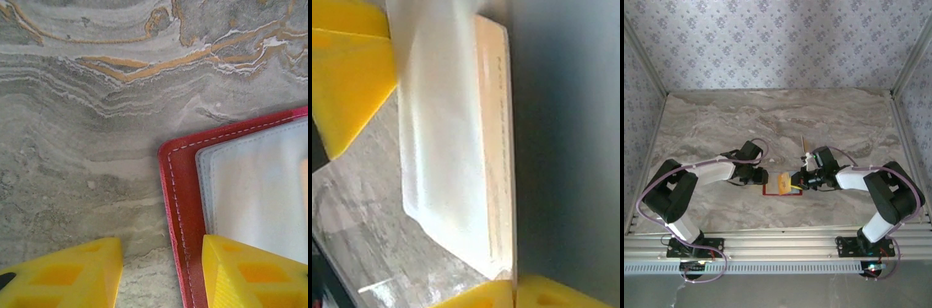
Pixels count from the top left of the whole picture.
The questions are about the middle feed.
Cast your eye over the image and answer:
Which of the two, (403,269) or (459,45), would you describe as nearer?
(459,45)

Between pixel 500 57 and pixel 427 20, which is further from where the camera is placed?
pixel 427 20

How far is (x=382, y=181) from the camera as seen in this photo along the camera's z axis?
245 millimetres

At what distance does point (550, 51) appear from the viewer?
0.325ft

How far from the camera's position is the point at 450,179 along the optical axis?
0.150 metres

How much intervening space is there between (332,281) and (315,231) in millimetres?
57

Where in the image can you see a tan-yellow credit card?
[495,139]

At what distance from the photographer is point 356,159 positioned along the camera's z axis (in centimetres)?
27.3

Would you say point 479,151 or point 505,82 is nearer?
point 505,82

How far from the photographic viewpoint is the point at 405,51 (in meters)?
0.155

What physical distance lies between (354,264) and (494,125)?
25.9 centimetres

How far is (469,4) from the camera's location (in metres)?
0.121

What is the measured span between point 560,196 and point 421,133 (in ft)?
0.210

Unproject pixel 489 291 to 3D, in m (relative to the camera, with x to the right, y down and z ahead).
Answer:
(0.004, 0.024, 0.086)

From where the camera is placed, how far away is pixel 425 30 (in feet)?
0.466

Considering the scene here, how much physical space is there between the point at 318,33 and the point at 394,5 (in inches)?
0.99

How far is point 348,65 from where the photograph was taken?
0.149 m

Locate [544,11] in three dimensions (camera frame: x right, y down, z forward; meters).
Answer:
(0.016, -0.030, 0.098)
